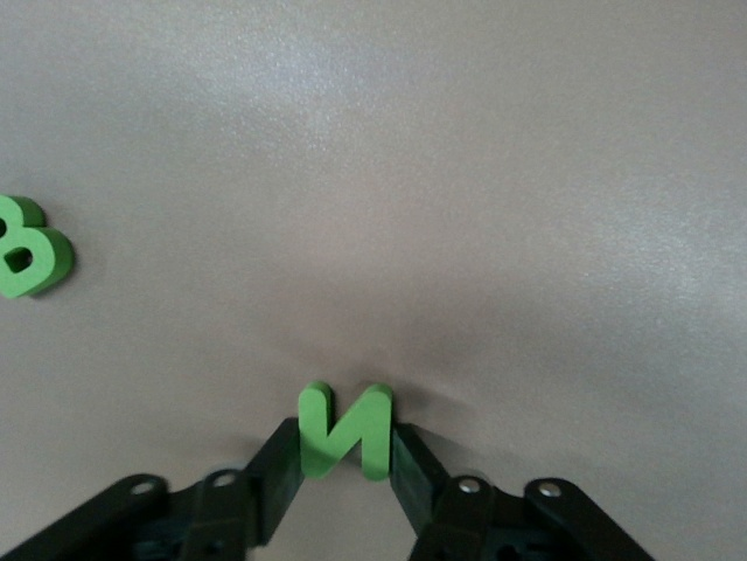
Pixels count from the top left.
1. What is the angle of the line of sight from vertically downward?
approximately 11 deg
